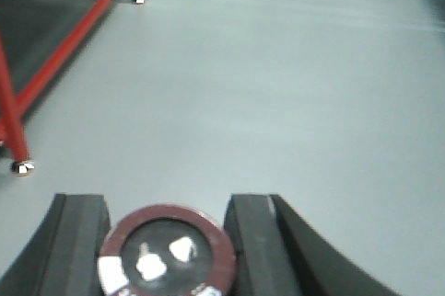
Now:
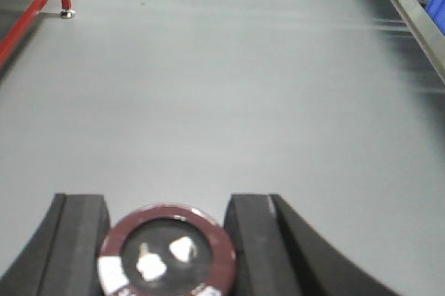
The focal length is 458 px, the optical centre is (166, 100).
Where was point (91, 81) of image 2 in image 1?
[159, 61]
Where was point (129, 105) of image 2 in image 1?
[193, 84]
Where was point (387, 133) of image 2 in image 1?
[444, 129]
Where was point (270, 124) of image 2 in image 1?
[327, 112]
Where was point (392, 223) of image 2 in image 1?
[442, 210]
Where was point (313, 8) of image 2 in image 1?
[378, 8]
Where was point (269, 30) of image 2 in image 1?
[332, 26]
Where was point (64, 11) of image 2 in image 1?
out of view
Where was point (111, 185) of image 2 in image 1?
[173, 151]
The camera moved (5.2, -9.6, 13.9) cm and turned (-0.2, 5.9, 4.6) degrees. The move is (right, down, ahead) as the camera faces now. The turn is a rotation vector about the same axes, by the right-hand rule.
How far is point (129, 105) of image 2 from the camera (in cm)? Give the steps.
In image 1: (193, 84)
Lens distortion: small
With the camera's turn undone = (193, 84) rotated by (0.2, -5.9, -4.6) degrees = (144, 82)
Disparity in y = 82 − 105 = -23 px
Pixels from centre = 82 − 100 = -18 px
Depth = (focal length × move down − pixels from centre × move ahead) ÷ disparity = (458 × (-9.6) − (-18) × 13.9) ÷ (-23) = (-4396.8 − (-250.2)) ÷ (-23) = -4146.6 ÷ (-23) = 180.3 cm
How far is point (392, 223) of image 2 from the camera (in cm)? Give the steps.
In image 1: (442, 210)
Lens distortion: small
With the camera's turn undone = (442, 210) rotated by (0.2, -5.9, -4.6) degrees = (388, 183)
Disparity in y = 183 − 223 = -40 px
Pixels from centre = 183 − 100 = 83 px
Depth = (focal length × move down − pixels from centre × move ahead) ÷ disparity = (458 × (-9.6) − 83 × 13.9) ÷ (-40) = (-4396.8 − 1153.7) ÷ (-40) = -5550.5 ÷ (-40) = 138.8 cm
